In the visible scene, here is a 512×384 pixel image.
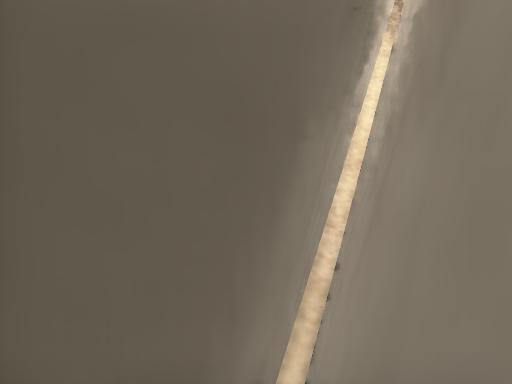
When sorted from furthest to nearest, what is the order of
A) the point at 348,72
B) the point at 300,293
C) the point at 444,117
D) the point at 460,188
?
the point at 300,293
the point at 348,72
the point at 444,117
the point at 460,188

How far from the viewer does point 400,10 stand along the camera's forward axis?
4.531 metres

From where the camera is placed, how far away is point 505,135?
162 mm

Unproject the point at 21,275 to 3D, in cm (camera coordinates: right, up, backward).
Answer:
(-3.7, -1.3, -6.4)

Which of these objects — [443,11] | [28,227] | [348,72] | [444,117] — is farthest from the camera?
[348,72]

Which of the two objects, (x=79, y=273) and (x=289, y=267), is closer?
(x=79, y=273)

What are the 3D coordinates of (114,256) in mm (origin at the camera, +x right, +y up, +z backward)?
(-32, -15, -91)

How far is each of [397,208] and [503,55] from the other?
0.740 ft

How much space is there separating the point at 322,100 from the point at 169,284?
31.0 cm

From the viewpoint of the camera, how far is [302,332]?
1.623 m

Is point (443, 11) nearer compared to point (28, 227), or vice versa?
point (28, 227)

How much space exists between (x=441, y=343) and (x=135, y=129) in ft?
0.499

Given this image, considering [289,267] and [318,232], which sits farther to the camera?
[318,232]

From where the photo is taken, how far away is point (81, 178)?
0.072m

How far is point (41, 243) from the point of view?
0.067 m

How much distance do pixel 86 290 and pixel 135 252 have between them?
18 mm

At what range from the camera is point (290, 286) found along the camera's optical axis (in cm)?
72.9

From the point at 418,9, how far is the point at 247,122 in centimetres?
111.5

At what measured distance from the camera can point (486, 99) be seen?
204mm

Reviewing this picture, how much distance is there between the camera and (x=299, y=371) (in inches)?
59.37

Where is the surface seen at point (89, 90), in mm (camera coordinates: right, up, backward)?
(-28, 17, -67)

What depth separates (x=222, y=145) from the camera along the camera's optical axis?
0.142 meters

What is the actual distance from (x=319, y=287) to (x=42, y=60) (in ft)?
5.940
